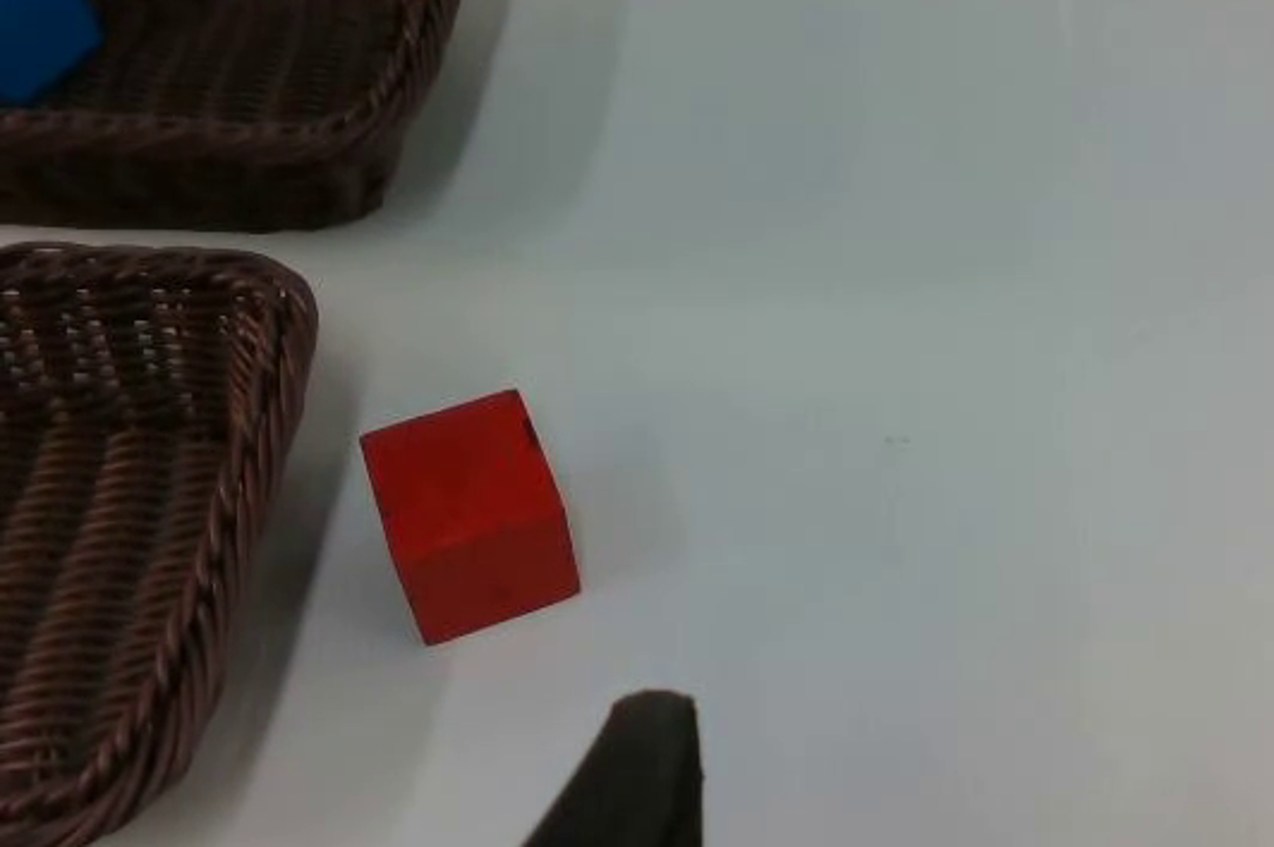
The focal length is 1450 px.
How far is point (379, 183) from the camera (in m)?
0.545
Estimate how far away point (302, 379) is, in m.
0.441
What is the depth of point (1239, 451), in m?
0.477
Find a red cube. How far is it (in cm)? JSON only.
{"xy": [472, 515], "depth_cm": 41.0}
